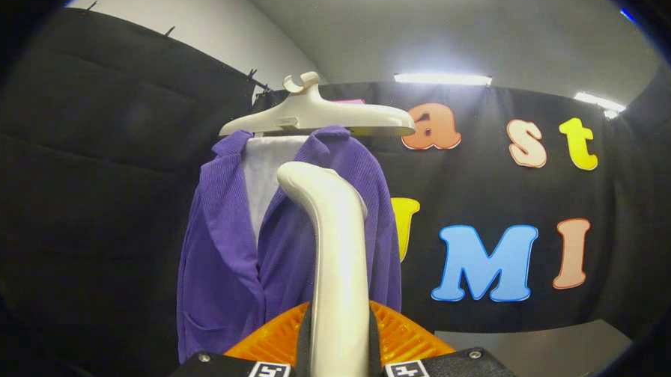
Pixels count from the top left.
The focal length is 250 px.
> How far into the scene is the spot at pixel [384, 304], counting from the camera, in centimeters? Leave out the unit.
27.0
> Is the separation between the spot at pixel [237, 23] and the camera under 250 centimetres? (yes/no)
Yes.
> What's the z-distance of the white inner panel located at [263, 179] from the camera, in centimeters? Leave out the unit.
36.1
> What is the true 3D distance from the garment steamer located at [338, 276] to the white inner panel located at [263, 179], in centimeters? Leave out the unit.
27.7
